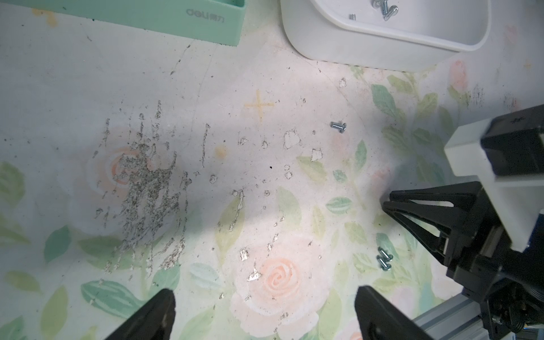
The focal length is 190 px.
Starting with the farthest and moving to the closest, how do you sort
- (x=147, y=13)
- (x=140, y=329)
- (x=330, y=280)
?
(x=330, y=280) → (x=147, y=13) → (x=140, y=329)

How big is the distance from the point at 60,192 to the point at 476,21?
44.8 centimetres

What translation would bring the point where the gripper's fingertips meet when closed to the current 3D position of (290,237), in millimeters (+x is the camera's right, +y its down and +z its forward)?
(26, 9, 117)

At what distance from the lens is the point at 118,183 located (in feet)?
0.551

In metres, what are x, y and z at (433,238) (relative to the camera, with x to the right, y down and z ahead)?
(0.182, 0.060, 0.209)

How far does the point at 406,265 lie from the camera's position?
259mm

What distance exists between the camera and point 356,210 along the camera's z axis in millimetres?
238

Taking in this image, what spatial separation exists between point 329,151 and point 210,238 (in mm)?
162

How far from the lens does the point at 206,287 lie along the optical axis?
0.610ft

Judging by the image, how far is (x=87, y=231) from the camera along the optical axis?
161mm

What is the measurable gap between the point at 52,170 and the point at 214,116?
0.137 meters

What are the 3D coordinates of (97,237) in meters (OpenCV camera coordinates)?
(-0.145, 0.046, 0.163)

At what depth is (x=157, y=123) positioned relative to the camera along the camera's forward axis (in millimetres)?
178

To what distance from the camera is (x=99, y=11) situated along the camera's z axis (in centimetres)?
16.0

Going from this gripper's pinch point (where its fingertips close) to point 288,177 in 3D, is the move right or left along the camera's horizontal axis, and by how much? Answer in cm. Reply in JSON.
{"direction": "right", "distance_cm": 2.3}

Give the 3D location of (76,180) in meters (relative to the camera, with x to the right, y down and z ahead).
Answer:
(-0.160, 0.000, 0.159)

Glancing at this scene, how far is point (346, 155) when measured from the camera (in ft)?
0.774

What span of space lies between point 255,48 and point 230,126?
86 millimetres

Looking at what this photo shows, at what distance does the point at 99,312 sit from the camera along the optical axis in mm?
161

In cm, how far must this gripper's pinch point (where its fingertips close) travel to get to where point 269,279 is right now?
12.0

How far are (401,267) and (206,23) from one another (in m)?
0.348

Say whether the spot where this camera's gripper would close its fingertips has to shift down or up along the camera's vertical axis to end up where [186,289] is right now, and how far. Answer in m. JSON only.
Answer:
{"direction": "down", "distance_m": 0.047}

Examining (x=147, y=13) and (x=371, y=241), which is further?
(x=371, y=241)

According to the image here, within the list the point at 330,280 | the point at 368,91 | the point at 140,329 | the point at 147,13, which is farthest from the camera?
the point at 368,91

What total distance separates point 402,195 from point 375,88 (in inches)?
5.26

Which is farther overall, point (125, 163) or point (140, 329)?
point (125, 163)
